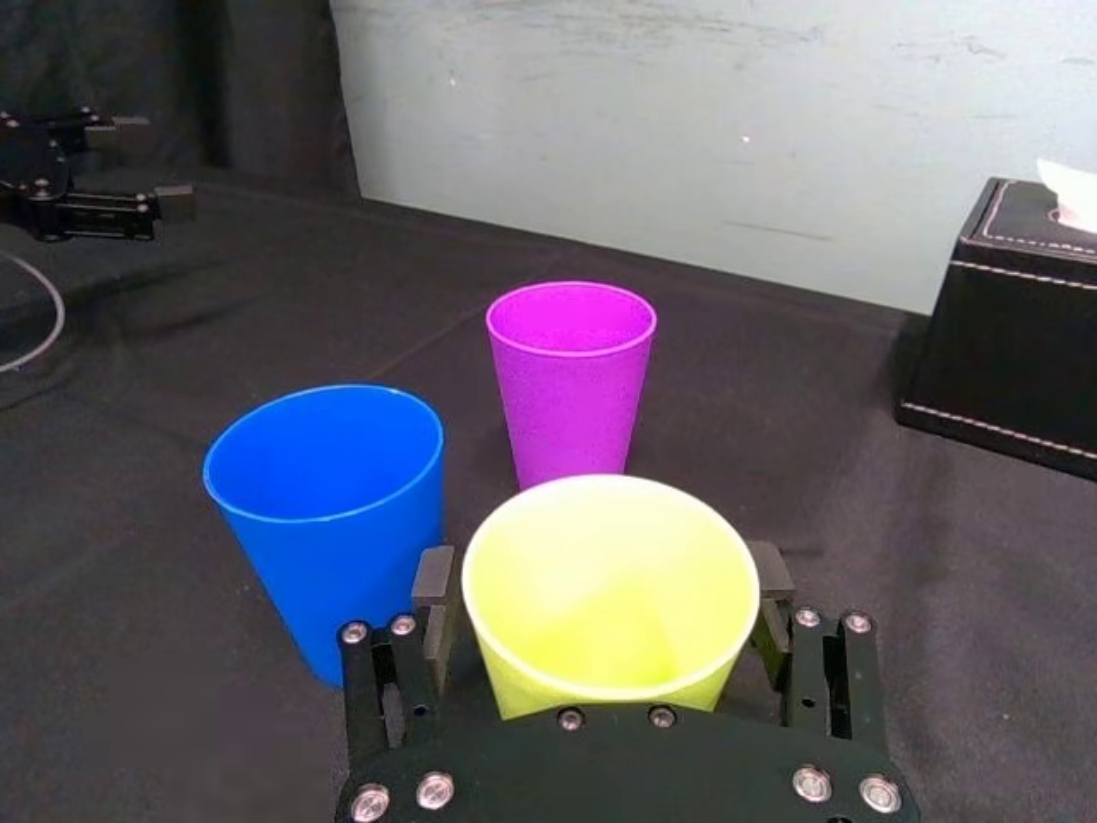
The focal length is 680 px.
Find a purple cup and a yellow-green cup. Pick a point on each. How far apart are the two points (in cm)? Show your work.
Purple cup: at (585, 318), depth ≈ 28.5 cm
Yellow-green cup: at (611, 590), depth ≈ 18.9 cm
Gap in the image plane ≈ 9.1 cm
Depth gap = 28.5 - 18.9 = 9.6 cm
Total distance = √(gap in the image plane² + depth gap²) = √(9.1² + 9.6²) = 13.2 cm
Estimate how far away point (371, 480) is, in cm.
22.8
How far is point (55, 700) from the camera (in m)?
0.210
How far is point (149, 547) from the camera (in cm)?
26.5
